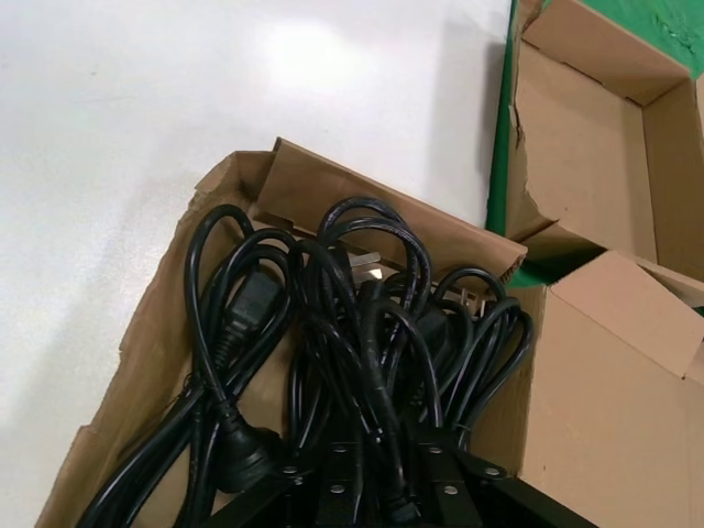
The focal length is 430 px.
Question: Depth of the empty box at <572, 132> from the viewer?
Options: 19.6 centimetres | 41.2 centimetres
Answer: 41.2 centimetres

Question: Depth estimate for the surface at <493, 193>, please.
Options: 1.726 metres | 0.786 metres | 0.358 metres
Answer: 0.358 metres

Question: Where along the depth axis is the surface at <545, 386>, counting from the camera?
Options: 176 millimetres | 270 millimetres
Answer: 270 millimetres

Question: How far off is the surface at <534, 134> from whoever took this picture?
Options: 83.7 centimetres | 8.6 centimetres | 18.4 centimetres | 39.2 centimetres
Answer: 39.2 centimetres

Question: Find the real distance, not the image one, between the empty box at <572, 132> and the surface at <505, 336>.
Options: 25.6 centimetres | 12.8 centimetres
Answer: 25.6 centimetres

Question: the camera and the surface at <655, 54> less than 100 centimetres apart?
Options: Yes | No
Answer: Yes

